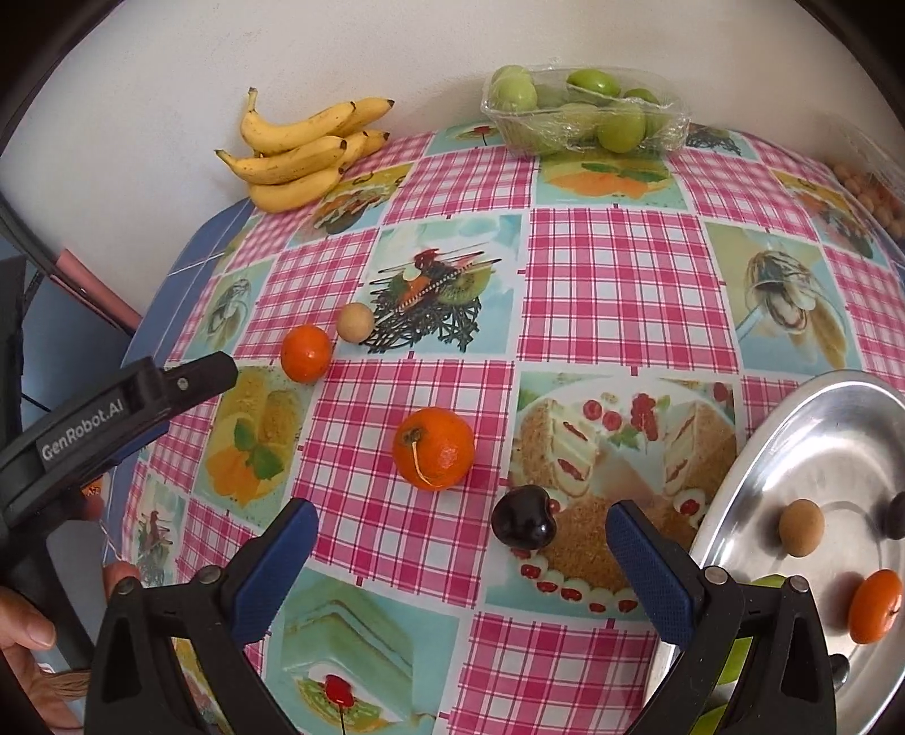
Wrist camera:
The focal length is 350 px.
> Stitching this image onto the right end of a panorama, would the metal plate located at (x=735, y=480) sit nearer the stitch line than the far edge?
No
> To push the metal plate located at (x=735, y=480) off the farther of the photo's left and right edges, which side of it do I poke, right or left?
Right
